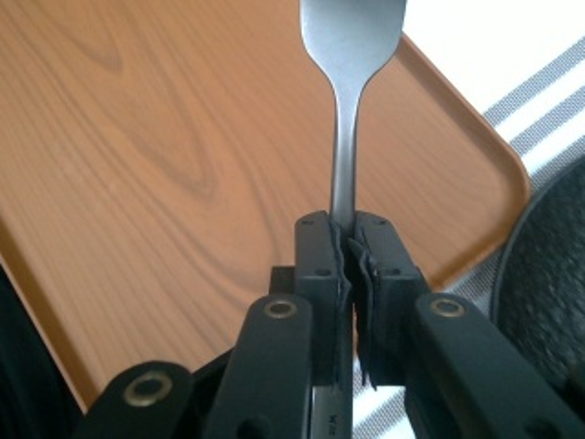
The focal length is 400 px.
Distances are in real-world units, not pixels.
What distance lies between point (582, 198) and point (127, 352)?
0.847ft

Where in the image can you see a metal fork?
[344, 156]

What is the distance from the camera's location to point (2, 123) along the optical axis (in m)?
0.264

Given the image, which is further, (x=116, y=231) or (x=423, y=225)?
(x=116, y=231)

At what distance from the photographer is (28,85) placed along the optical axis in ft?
0.876

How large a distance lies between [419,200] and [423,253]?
30 mm

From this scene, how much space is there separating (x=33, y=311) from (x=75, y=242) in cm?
4.4

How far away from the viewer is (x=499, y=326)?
0.615ft

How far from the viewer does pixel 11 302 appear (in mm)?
246

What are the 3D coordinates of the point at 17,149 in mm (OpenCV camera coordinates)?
(-176, -45, 259)

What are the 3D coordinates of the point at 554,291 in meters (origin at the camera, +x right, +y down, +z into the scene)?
(0.132, 0.036, 0.195)

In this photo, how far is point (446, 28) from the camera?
0.797 feet

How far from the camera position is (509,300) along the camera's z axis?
19.0cm

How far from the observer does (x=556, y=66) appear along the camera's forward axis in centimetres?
22.9

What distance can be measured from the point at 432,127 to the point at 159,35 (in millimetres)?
184

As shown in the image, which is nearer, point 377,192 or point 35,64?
point 377,192

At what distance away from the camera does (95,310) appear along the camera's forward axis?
234 millimetres

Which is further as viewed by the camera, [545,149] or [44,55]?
[44,55]
